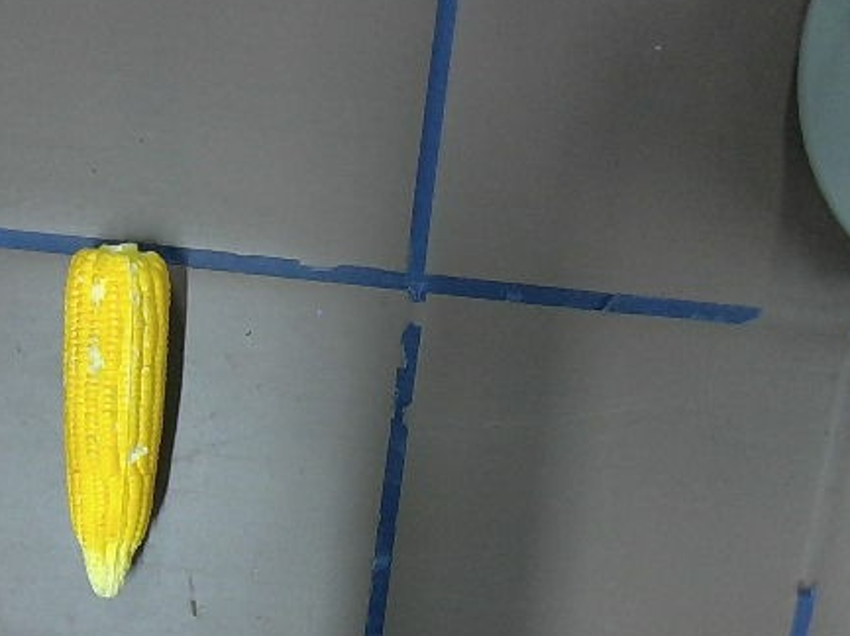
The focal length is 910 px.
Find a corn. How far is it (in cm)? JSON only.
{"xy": [116, 283], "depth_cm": 44.3}
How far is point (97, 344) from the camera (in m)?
0.448
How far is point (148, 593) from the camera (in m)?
0.512
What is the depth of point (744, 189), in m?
0.474
